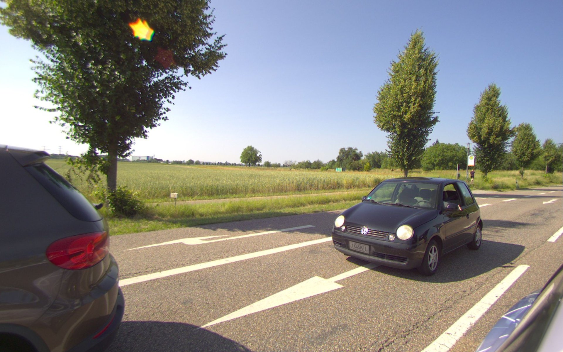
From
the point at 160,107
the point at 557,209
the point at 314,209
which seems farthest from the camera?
the point at 557,209

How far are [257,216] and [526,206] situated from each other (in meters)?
13.1

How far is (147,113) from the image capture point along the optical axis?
9.16 metres

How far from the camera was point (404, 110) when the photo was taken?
64.6 ft

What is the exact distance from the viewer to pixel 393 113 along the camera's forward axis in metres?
20.0

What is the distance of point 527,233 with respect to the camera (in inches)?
291

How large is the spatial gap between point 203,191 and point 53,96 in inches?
383

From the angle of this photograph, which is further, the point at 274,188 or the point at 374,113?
the point at 374,113

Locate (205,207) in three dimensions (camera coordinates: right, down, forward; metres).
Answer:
(-2.71, 1.27, 10.94)

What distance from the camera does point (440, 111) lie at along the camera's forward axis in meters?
19.4

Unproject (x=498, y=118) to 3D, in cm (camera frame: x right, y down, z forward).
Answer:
(2471, -586, 3251)

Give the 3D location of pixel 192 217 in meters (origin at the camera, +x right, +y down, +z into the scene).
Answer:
(-2.97, 1.49, 10.09)

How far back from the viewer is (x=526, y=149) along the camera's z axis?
1824 inches

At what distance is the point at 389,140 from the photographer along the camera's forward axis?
22.0 meters

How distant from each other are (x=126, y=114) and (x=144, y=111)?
0.86 m

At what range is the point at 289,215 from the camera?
397 inches

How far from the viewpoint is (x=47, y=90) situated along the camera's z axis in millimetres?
8509

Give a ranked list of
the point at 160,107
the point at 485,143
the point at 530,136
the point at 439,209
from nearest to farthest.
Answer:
the point at 439,209, the point at 160,107, the point at 485,143, the point at 530,136

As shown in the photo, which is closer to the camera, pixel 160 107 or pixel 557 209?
pixel 160 107

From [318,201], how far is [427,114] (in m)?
10.6

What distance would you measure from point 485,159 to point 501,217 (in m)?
28.8

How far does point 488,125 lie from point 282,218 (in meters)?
33.0

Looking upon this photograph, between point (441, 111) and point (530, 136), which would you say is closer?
point (441, 111)
